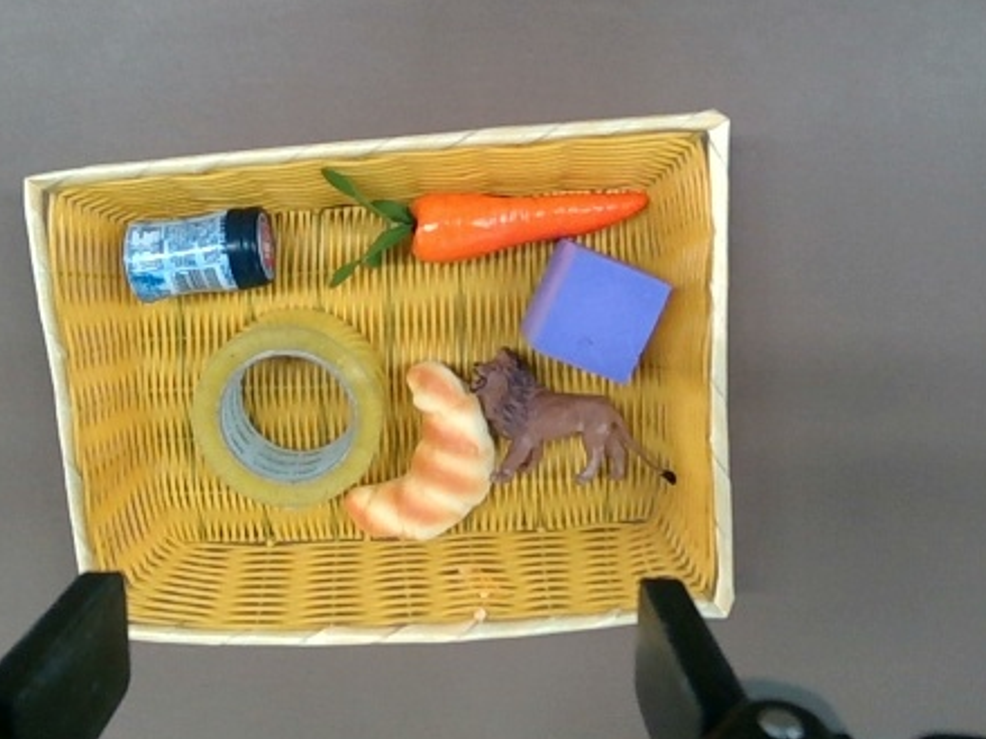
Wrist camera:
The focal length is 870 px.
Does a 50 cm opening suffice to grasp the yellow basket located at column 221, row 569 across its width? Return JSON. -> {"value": true}
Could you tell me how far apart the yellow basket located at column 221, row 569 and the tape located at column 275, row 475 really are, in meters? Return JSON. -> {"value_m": 0.086}
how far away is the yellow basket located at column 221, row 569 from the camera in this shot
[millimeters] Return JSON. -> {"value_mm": 554}
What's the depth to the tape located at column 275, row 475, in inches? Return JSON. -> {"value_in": 20.5}
